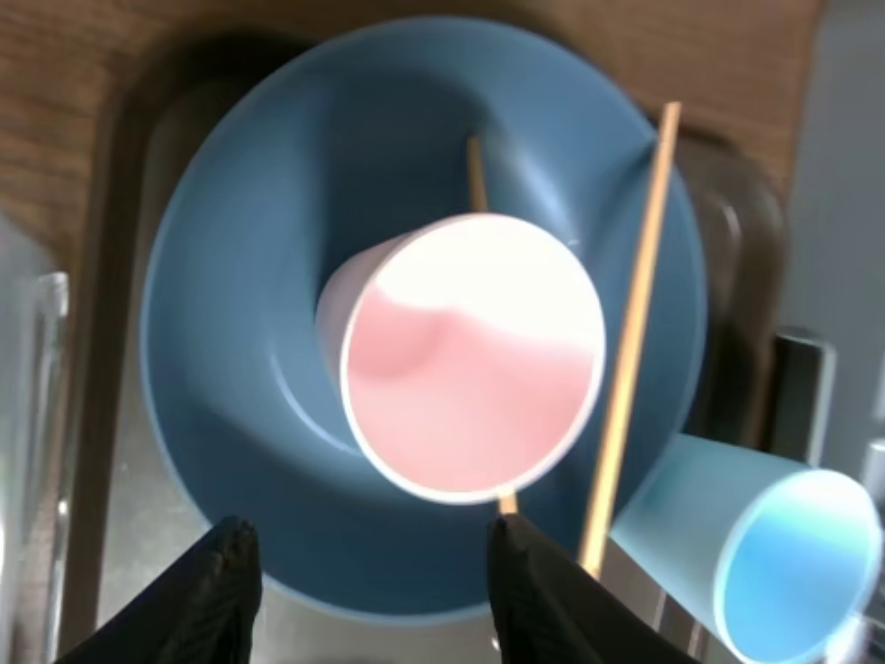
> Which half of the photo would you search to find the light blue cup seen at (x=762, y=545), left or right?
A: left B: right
B
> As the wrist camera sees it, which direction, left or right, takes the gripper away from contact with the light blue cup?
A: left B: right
A
